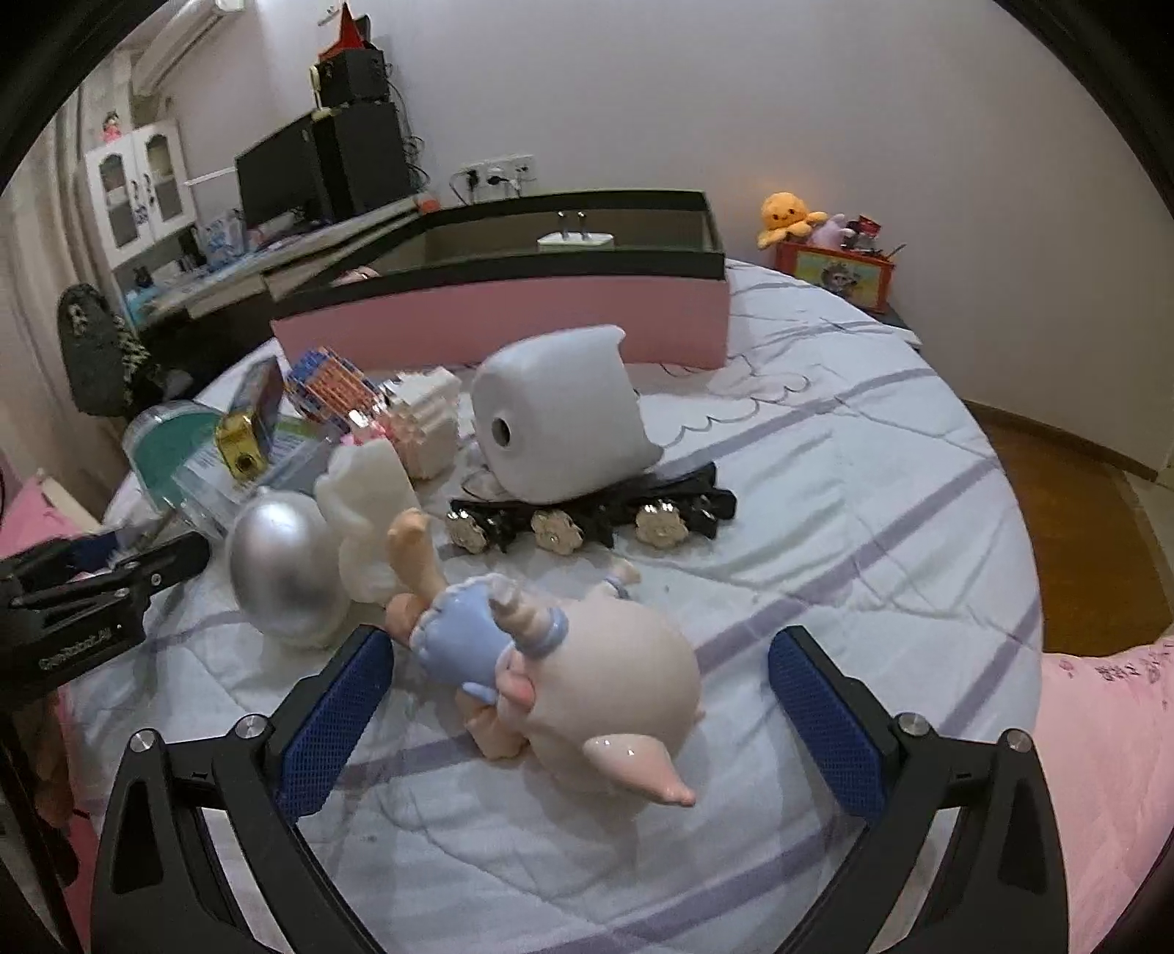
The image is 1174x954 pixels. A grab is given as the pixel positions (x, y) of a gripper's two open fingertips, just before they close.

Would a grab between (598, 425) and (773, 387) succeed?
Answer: No

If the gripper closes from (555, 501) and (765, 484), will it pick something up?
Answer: No

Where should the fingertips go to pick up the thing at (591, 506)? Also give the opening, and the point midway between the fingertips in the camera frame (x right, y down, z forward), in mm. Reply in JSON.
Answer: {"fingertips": [[450, 464], [674, 422]], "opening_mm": 72, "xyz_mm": [-5, -19, 139]}

